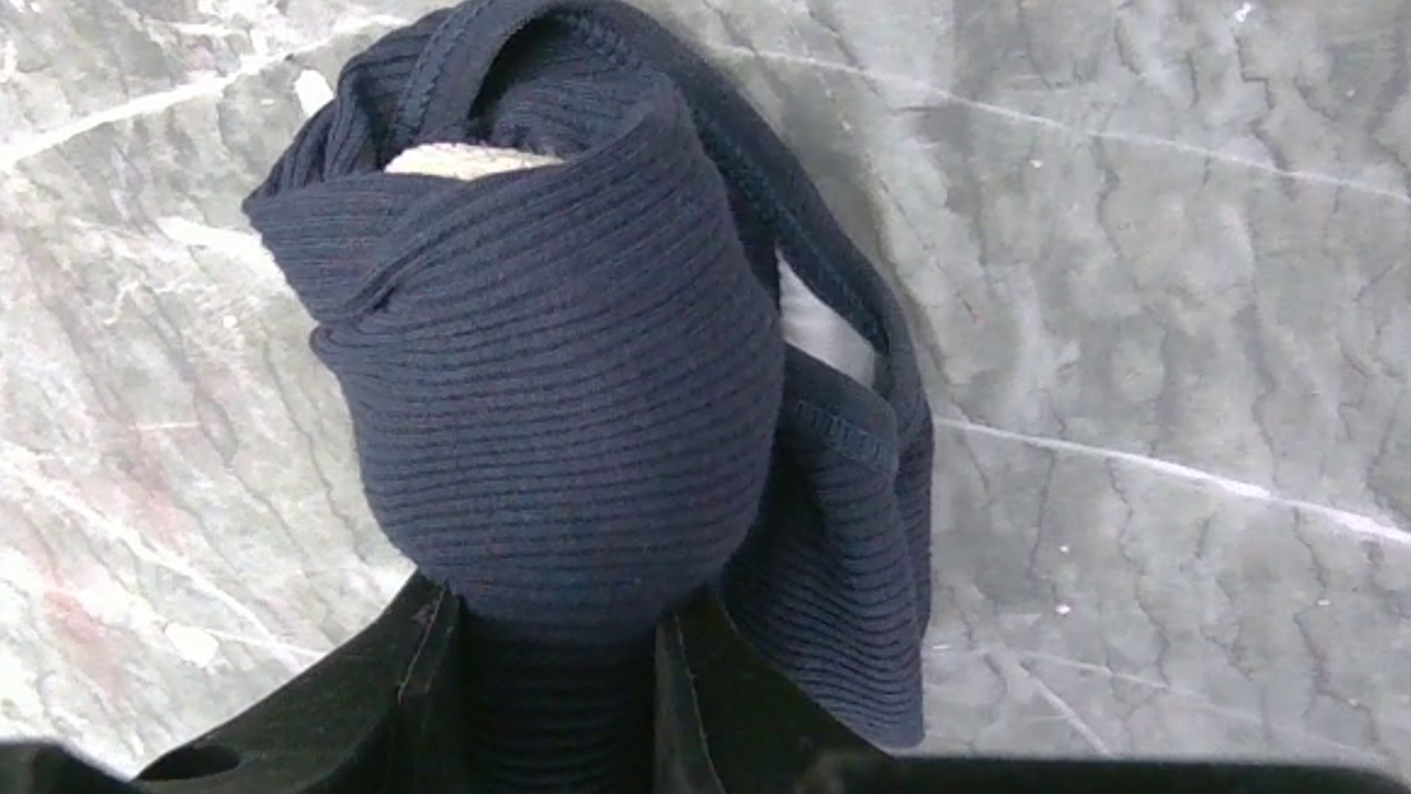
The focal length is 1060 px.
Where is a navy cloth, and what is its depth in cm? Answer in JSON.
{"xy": [618, 455], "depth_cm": 10.1}
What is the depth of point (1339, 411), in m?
0.128
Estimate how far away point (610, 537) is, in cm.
10.5
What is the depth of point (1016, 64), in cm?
11.7
